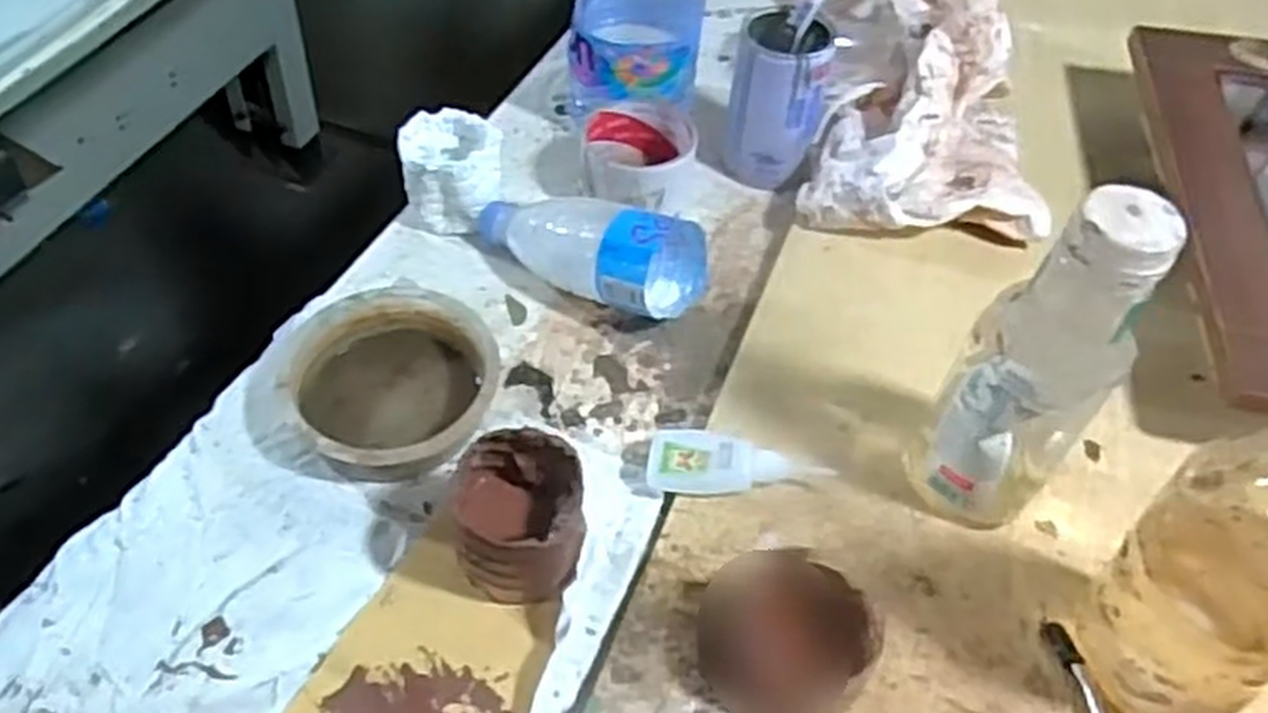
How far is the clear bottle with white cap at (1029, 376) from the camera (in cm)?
46.9
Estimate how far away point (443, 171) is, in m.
0.682
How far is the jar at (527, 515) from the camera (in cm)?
51.1
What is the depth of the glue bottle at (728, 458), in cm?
54.6
